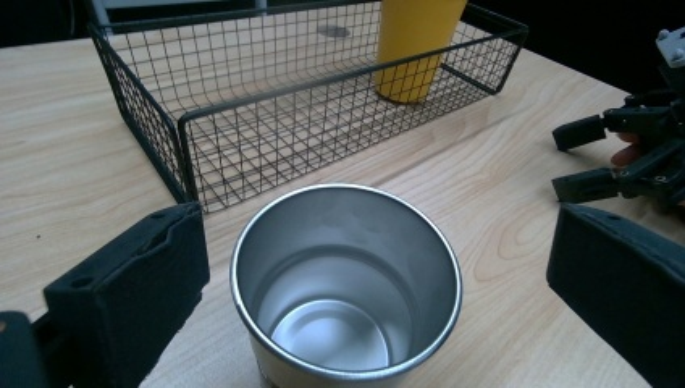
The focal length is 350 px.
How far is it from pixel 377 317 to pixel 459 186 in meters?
0.15

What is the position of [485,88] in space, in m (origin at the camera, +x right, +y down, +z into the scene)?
(0.171, -0.128, 0.419)

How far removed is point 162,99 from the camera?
324 mm

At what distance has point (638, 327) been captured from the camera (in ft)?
0.21

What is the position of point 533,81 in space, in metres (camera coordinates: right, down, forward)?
(0.253, -0.149, 0.461)

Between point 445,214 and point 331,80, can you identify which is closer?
point 331,80

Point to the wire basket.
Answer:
(243, 138)

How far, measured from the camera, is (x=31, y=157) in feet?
0.83

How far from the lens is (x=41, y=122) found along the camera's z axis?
0.923 feet

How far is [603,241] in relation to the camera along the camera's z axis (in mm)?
70

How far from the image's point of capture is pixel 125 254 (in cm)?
6.1

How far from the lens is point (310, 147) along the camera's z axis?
29.9 centimetres

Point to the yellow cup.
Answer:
(416, 41)

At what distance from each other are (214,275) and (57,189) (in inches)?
5.13

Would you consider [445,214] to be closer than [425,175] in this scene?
Yes

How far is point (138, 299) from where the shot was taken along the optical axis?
0.202 feet

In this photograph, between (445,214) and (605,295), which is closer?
(605,295)

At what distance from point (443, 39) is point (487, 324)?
250 mm

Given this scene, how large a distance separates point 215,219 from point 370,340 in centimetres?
12.6
